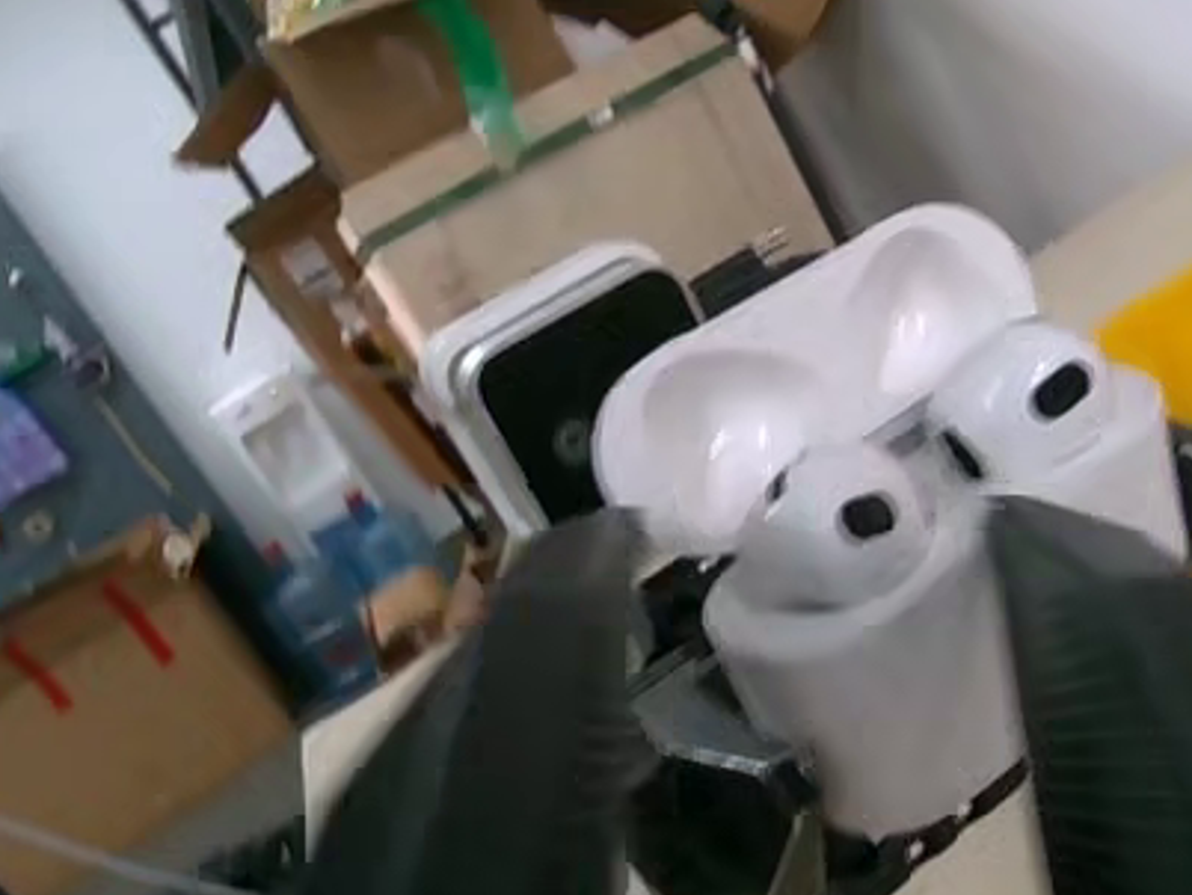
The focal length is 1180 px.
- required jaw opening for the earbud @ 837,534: 2 centimeters.
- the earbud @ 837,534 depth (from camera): 11 centimeters.
